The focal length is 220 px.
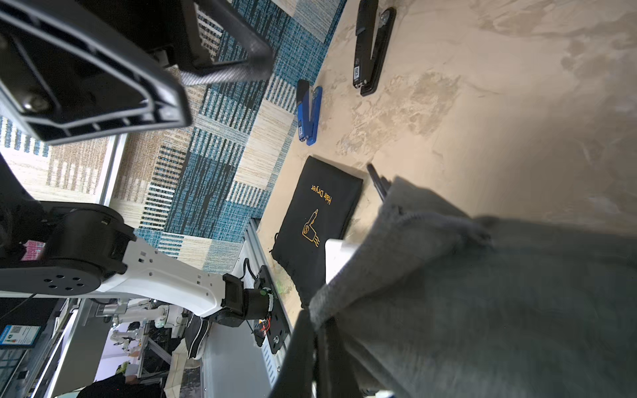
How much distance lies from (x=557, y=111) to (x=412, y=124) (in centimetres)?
15.3

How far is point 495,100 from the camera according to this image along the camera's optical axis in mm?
252

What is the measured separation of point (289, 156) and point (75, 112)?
572 mm

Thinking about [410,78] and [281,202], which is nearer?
[410,78]

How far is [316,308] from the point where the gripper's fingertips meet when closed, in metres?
0.01

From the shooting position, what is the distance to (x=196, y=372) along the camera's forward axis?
0.94 meters

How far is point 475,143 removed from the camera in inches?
10.15

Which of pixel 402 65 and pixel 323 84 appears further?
pixel 323 84

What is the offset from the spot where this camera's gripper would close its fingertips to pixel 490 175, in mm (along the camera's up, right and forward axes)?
(72, 188, 144)

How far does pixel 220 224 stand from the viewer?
77.3 cm

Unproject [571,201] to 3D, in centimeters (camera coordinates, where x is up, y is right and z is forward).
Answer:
(-0.3, 21.7, 18.8)

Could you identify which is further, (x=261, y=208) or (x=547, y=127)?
(x=261, y=208)

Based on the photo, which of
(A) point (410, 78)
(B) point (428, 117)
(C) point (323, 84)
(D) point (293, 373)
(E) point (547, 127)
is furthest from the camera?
(C) point (323, 84)

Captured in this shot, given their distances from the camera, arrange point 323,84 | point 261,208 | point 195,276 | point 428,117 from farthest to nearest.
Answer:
point 261,208, point 323,84, point 195,276, point 428,117

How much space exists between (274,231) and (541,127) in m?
0.56

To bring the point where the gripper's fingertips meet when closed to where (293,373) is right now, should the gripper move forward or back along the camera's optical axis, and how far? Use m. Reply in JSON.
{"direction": "back", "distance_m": 0.032}

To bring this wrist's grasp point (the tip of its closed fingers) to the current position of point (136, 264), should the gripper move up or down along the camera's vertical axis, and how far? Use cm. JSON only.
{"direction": "down", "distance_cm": 4.2}

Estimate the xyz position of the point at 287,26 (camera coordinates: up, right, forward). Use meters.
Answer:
(0.441, -0.076, 0.619)

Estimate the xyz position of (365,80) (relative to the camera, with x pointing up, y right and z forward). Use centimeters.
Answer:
(19.8, 9.3, 40.9)

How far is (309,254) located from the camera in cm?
46.3

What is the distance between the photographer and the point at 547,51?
0.733 feet

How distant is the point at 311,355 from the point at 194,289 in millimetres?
413

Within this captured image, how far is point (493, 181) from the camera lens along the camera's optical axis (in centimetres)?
23.6

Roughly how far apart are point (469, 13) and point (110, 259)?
568mm

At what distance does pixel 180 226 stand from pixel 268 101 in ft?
1.51

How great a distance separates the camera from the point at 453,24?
31.7 cm

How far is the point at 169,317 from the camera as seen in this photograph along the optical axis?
1252mm
